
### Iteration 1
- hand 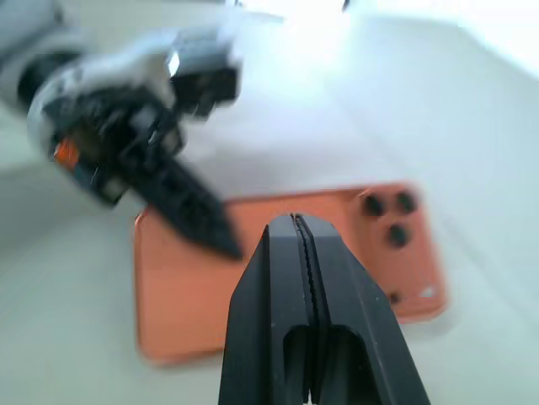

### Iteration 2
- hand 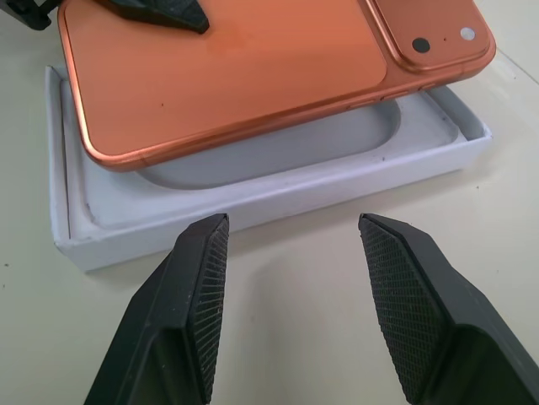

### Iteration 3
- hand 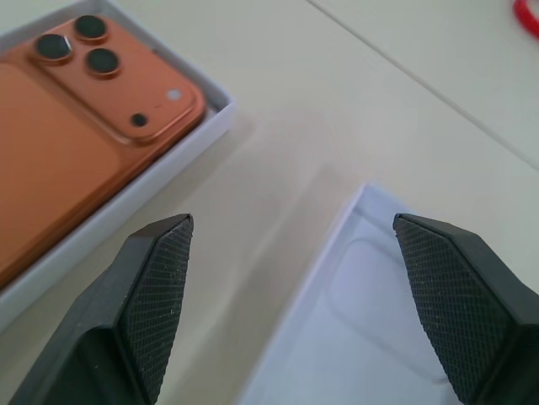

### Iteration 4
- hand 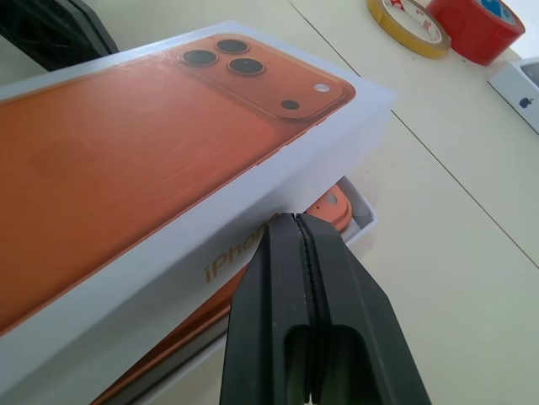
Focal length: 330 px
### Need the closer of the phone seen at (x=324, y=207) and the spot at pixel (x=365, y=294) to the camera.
the spot at pixel (x=365, y=294)

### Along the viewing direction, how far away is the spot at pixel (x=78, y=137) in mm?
97 millimeters

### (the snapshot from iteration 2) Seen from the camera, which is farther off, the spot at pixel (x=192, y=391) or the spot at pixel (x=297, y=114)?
the spot at pixel (x=297, y=114)

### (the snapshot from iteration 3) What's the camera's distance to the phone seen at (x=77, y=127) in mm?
140 millimeters

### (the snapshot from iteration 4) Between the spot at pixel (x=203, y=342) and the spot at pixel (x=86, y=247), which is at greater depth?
the spot at pixel (x=203, y=342)

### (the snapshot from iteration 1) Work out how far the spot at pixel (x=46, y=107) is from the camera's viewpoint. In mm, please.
153 millimeters

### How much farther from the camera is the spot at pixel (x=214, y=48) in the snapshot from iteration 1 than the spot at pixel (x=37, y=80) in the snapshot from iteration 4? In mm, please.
64 millimeters

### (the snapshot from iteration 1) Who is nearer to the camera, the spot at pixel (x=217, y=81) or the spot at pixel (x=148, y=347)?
the spot at pixel (x=148, y=347)

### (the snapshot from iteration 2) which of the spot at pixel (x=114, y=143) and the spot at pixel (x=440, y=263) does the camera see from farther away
the spot at pixel (x=114, y=143)

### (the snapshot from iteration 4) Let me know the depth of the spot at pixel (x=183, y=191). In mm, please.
88 millimeters

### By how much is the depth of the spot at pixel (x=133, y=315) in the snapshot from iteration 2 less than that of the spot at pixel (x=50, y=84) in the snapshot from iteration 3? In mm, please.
84 millimeters

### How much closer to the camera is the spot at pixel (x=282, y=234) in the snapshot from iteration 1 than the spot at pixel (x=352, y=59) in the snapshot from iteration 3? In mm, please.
150 millimeters

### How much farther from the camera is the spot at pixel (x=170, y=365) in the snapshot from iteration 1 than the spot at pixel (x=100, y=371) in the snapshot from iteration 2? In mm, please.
99 millimeters

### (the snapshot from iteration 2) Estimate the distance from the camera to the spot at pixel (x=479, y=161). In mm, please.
166 millimeters

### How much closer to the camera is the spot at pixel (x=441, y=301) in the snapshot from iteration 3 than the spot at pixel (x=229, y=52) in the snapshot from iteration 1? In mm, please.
102 millimeters

